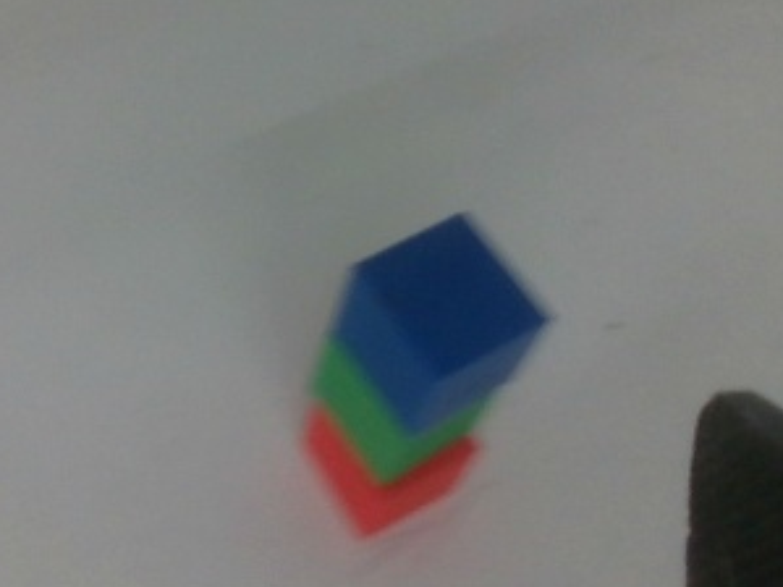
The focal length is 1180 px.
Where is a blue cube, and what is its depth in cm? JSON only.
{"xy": [441, 318], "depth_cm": 40.0}
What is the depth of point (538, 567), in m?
0.510
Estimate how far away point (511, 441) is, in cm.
54.4
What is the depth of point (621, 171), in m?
0.646
